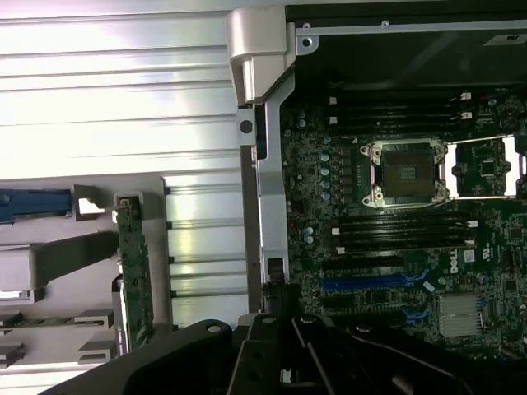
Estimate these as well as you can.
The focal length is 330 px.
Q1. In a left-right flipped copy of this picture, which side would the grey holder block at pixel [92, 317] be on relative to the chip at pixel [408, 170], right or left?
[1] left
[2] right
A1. 2

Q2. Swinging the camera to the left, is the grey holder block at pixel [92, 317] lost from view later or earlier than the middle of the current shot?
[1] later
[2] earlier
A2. 1

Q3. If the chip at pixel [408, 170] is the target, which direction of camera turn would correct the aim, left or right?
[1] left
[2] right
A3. 2

